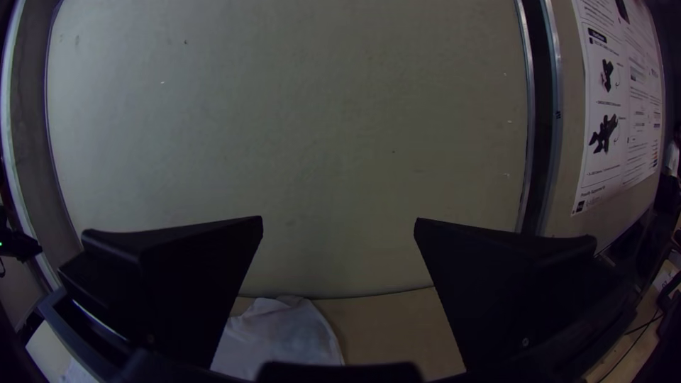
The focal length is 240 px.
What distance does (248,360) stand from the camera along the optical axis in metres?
0.299

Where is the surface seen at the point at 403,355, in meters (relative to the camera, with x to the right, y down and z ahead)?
(0.107, 0.324, 0.301)

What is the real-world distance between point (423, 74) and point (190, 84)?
1.365ft

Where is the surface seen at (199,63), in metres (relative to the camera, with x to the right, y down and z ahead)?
(-0.256, -0.180, 0.368)

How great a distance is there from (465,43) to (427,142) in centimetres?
19.3

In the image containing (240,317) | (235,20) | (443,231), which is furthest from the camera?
(240,317)

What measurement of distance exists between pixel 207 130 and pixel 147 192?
0.249 m

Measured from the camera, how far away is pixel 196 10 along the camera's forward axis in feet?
1.113

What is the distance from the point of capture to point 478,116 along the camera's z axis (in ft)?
1.240

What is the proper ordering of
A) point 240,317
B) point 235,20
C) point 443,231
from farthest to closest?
point 240,317
point 235,20
point 443,231

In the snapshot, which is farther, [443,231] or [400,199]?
[400,199]

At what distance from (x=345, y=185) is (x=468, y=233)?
349 mm

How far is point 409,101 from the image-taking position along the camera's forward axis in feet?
1.237

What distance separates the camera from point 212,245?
0.066 m

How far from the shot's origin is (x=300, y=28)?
0.352 metres

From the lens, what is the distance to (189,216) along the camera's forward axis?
0.448 m

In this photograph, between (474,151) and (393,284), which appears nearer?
(474,151)

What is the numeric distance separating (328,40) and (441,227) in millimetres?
355

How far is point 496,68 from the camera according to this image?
0.354 meters

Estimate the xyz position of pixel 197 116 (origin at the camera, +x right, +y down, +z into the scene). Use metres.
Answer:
(-0.263, -0.084, 0.393)

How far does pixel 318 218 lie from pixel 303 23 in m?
0.340

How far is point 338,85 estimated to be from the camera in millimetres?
374

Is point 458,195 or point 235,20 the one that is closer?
point 235,20
